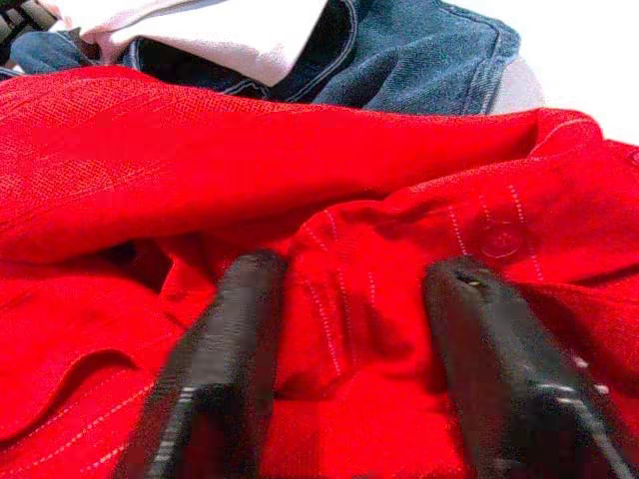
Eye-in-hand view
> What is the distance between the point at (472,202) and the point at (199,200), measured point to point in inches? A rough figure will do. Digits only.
3
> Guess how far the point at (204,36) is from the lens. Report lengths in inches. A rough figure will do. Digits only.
6
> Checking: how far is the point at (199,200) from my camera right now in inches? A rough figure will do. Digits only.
4
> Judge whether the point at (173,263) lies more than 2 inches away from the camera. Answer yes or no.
Yes
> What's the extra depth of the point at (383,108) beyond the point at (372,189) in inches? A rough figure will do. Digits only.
2
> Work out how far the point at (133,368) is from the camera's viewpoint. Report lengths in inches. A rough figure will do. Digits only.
4
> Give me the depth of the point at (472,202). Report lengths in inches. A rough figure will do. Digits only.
4
